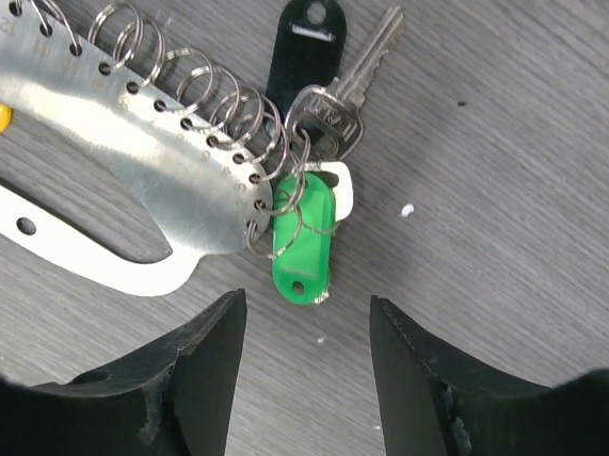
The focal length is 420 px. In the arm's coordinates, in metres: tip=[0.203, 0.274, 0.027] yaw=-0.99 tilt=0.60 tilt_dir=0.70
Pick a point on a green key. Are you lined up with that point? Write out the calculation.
Green key: pixel (301, 272)
Spot straight below the gripper: (307, 298)
Gap right in the picture ≈ -0.001 m
Gap up in the picture ≈ 0.011 m
Picture right, in the arm's axes = (cos(yaw), sin(yaw)) = (cos(-0.99), sin(-0.99)) = (0.549, -0.836)
Picture up, in the arm's axes = (-sin(yaw), cos(yaw)) = (0.836, 0.549)
Move = gap right * picture right + gap up * picture up = -0.001 * (0.549, -0.836) + 0.011 * (0.836, 0.549) = (0.009, 0.007) m
Target = tip + move = (0.203, 0.274) + (0.009, 0.007) = (0.212, 0.281) m
Length of the move = sqrt(0.009^2 + 0.007^2) = 0.011 m
Lined up (within 0.02 m)? 0.011 < 0.02, so yes
